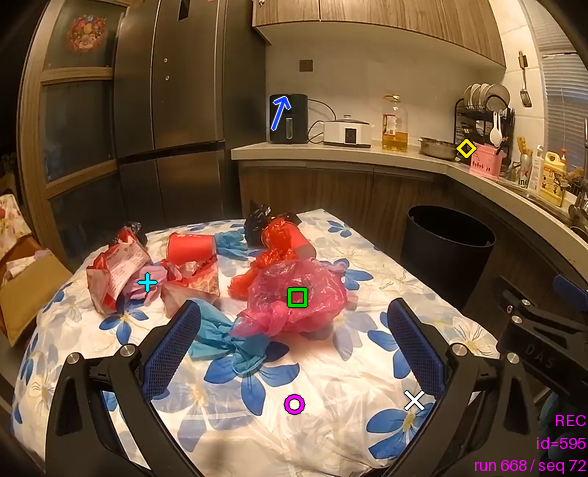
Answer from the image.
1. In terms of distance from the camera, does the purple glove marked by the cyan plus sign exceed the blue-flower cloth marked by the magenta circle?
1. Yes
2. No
1
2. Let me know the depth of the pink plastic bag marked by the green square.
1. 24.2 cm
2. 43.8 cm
1
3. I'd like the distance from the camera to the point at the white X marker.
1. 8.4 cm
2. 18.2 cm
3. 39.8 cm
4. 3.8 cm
2
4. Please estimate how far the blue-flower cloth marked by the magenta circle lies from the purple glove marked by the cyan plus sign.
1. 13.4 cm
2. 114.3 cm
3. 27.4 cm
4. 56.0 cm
3
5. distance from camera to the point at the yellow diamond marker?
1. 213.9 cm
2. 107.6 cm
2
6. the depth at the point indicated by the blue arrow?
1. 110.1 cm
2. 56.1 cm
1
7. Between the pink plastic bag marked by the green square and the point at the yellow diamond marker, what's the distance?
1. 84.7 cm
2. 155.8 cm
2
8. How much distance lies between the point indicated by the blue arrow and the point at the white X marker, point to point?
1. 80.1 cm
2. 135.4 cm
2
